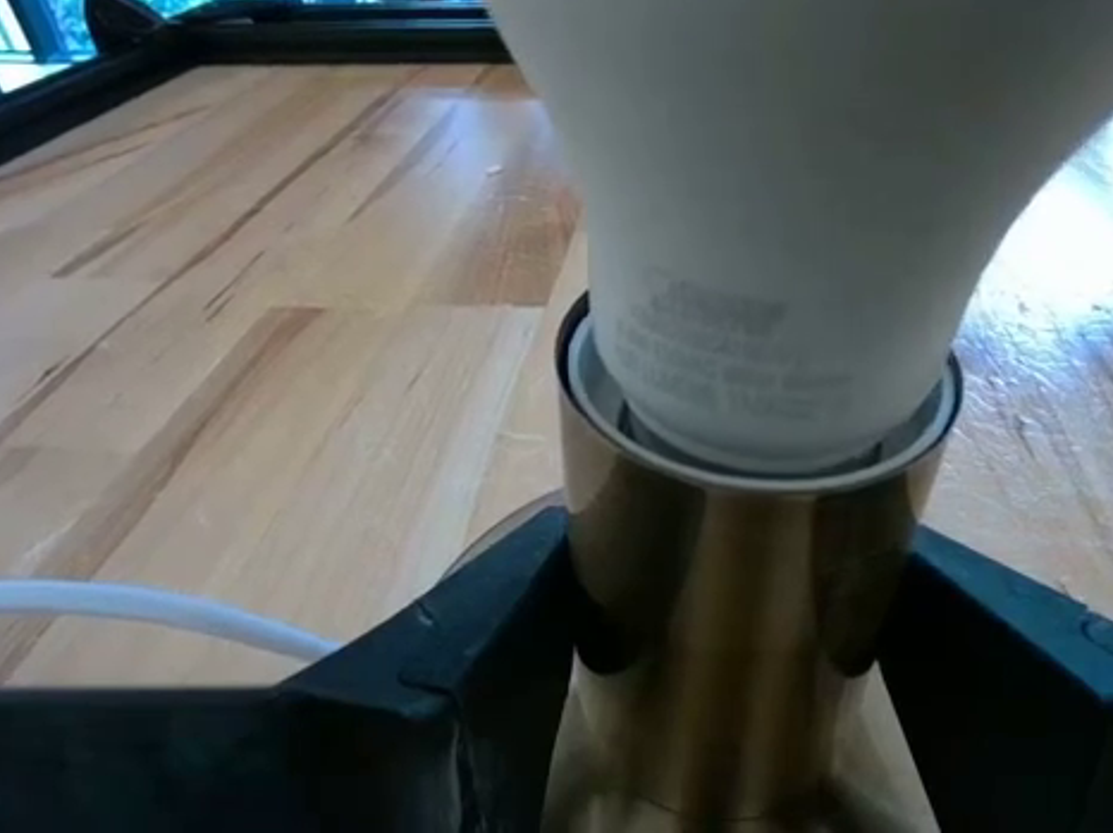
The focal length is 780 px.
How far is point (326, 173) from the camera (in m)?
0.335
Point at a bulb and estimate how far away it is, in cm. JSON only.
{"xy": [820, 125], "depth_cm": 4.4}
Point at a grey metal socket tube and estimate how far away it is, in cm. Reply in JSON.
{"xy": [739, 569], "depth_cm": 7.5}
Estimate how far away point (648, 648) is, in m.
0.089
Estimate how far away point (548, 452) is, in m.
0.185
